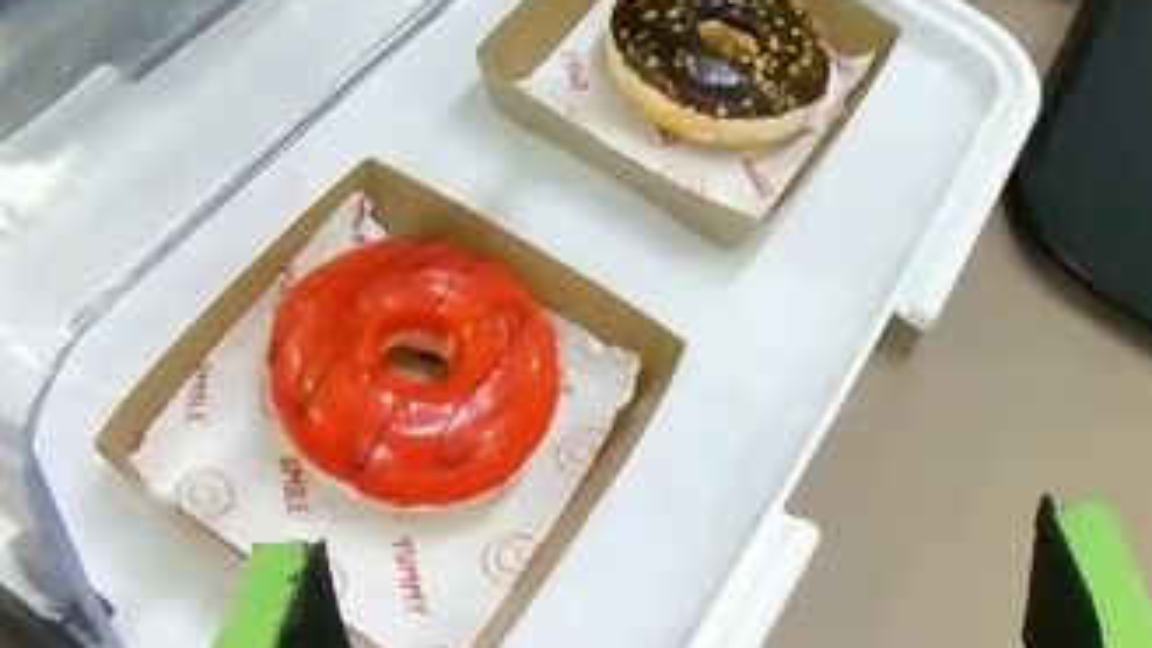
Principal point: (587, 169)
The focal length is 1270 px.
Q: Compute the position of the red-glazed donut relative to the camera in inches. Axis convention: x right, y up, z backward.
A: (-2.3, -3.1, -14.7)
